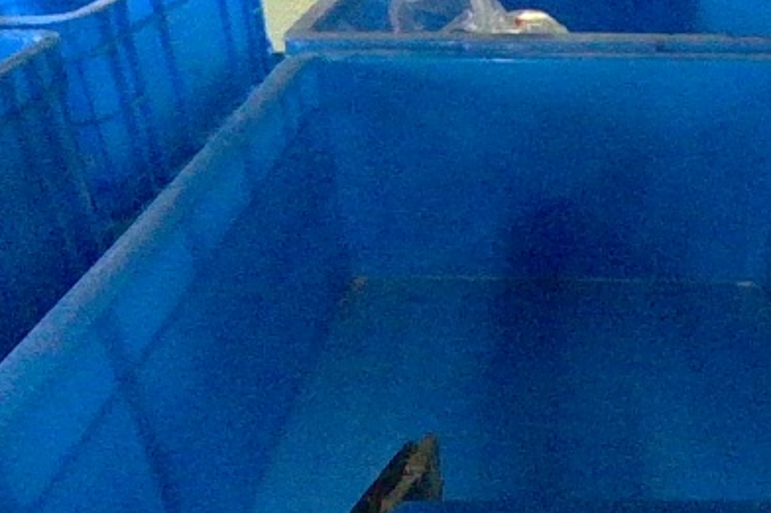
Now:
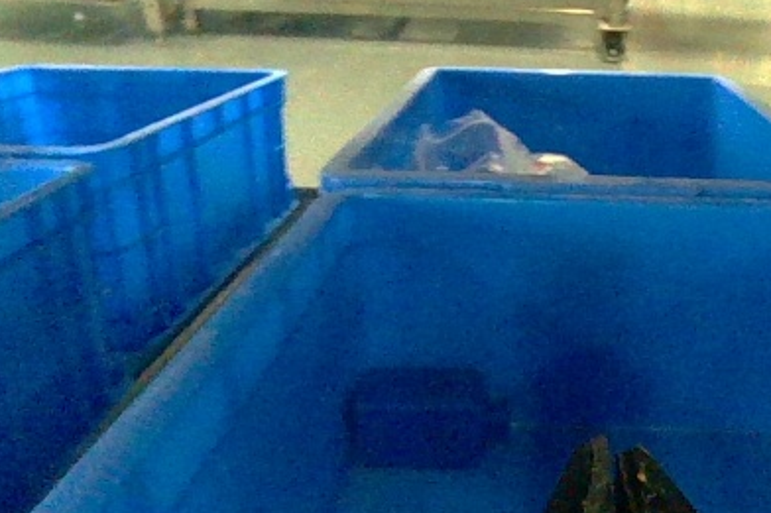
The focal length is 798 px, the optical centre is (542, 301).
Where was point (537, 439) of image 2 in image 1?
[507, 292]
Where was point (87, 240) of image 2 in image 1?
[64, 110]
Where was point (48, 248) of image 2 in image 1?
[25, 119]
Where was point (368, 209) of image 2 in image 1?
[332, 72]
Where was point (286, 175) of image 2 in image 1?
[266, 40]
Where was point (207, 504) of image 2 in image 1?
[182, 347]
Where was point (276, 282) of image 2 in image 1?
[237, 145]
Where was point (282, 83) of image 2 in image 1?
out of view
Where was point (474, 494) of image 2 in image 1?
[446, 343]
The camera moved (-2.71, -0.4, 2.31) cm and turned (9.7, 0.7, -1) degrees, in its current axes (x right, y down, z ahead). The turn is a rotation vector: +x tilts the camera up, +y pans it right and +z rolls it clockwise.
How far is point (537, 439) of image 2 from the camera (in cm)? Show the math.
Match in image 1: (507, 292)
Lens distortion: small
With the camera's turn undone = (507, 292) rotated by (-9.7, -0.7, 1) degrees = (496, 427)
Parallax in x = 496 - 537 = -41 px
Pixels from centre = 496 - 542 = -46 px
Depth = (focal length × move right - pixels from centre × move ahead) / parallax = (798 × (-2.71) - (-46) × 2.31) / (-41) = (-2162.58 - (-106.26)) / (-41) = -2056.32 / (-41) = 50.2 cm
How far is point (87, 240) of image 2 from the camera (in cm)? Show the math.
Match in image 1: (64, 110)
Lens distortion: small
With the camera's turn undone = (64, 110) rotated by (-9.7, -0.7, 1) degrees = (66, 240)
Parallax in x = 66 - 87 = -21 px
Pixels from centre = 66 - 542 = -476 px
Depth = (focal length × move right - pixels from centre × move ahead) / parallax = (798 × (-2.71) - (-476) × 2.31) / (-21) = (-2162.58 - (-1099.56)) / (-21) = -1063.02 / (-21) = 50.6 cm
